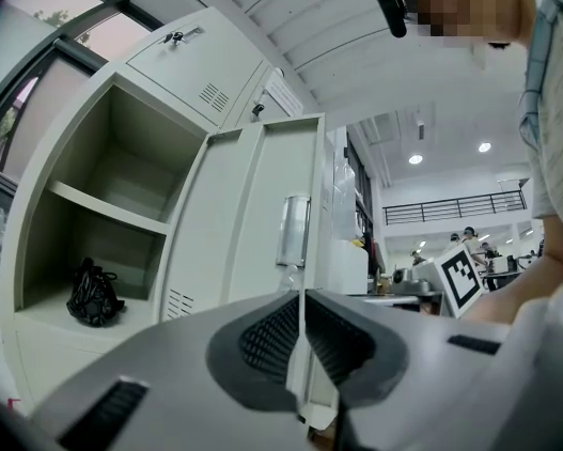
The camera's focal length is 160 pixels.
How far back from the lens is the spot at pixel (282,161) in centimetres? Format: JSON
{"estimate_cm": 22.9}

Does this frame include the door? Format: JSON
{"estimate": true}

